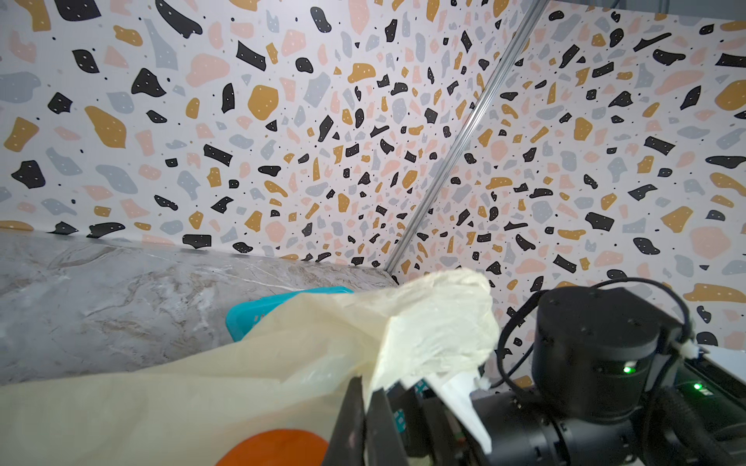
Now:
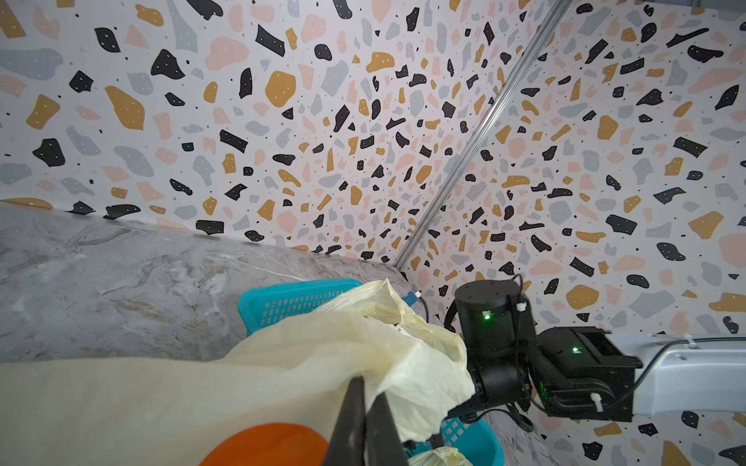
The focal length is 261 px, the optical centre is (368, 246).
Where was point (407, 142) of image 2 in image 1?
[392, 149]
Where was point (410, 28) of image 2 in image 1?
[389, 39]
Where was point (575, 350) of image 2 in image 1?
moved
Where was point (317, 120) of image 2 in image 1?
[301, 131]
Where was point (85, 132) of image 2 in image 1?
[65, 152]
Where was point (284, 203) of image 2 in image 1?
[272, 213]
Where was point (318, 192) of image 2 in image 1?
[306, 201]
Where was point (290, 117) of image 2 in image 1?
[274, 129]
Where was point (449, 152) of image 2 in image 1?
[433, 156]
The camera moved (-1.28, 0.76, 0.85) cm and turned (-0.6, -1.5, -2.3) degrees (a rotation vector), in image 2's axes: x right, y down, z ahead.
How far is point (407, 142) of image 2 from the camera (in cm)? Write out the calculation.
In image 1: (392, 149)
Lens distortion: small
Without the rotation = (392, 149) rotated by (0.6, 1.5, 2.3) degrees = (403, 147)
Shift in y = 147 - 142 = 5 px, too small to triangulate
Depth by eye ≈ 76.0 cm
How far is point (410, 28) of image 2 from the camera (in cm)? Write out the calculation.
In image 1: (389, 39)
Lens distortion: small, but non-square pixels can throw off triangulation
Depth by eye ≈ 58.7 cm
